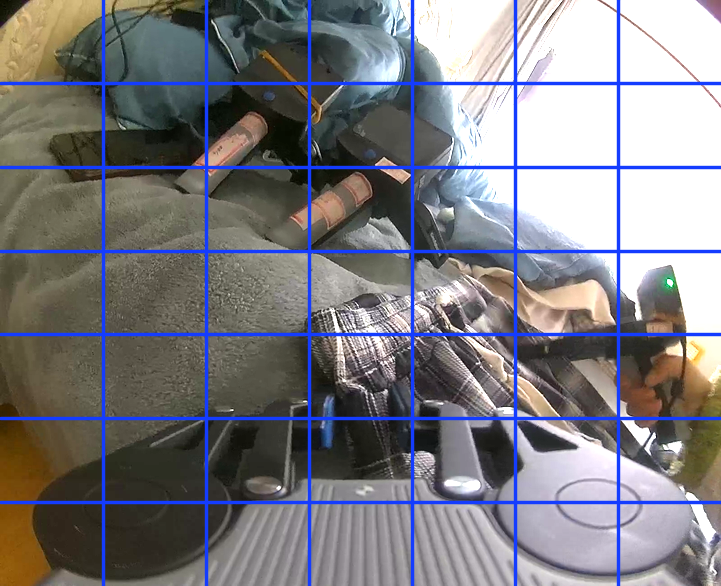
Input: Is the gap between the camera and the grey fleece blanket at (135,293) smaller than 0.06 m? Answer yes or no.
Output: No
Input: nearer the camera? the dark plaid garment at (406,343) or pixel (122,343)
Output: pixel (122,343)
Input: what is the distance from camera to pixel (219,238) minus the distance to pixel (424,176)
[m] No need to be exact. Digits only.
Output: -0.10
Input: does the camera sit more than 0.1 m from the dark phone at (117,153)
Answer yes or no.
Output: Yes
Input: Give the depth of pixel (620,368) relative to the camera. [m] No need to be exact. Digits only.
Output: 0.30
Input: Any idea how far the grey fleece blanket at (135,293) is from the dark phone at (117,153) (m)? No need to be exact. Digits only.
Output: 0.16
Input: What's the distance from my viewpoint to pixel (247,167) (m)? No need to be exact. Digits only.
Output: 0.33
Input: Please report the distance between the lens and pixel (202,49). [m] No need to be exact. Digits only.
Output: 0.29
